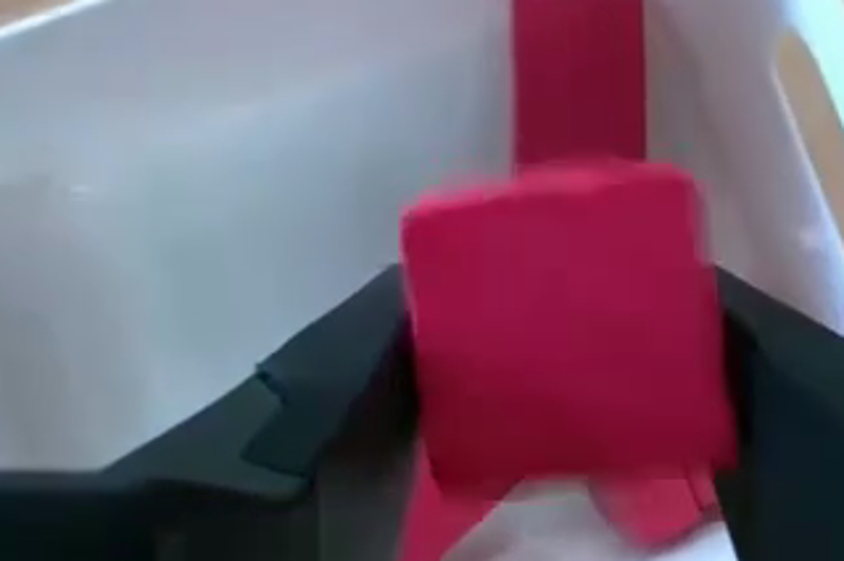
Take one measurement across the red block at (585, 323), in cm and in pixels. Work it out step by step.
Actual size ~ 3.0 cm
Opposite edges: (415, 342), (717, 309)
Size in pixels = sqrt((717 - 415)**2 + (342 - 309)**2) = 304 px
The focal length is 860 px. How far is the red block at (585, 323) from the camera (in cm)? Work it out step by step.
Distance = focal length * actual size / size in pixels = 860 * 3.0 / 304 = 8.5 cm
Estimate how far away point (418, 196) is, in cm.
21.3
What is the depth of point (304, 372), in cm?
7.4
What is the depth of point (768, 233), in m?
0.202
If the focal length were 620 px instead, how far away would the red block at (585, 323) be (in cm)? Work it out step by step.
Distance = focal length * actual size / size in pixels = 620 * 3.0 / 304 = 6.1 cm
